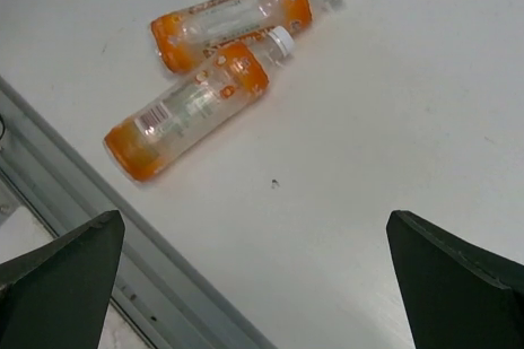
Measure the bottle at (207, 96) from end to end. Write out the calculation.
Real size ≈ 21.6 cm
Edge pixels: (118, 163), (289, 35)
Size in the image = √((289 - 118)² + (163 - 35)²) = 214 px
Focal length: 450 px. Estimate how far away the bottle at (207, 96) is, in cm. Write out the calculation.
Distance = focal length × real size / size in the image = 450 × 21.6 / 214 = 45.4 cm
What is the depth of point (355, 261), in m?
0.402
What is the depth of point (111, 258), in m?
0.139
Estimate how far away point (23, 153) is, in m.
0.545
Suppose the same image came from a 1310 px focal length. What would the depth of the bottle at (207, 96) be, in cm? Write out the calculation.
Distance = focal length × real size / size in the image = 1310 × 21.6 / 214 = 132.2 cm
